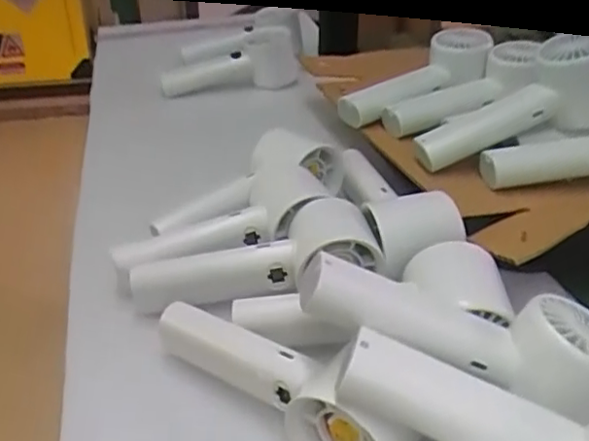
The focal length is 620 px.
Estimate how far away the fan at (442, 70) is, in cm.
62.1
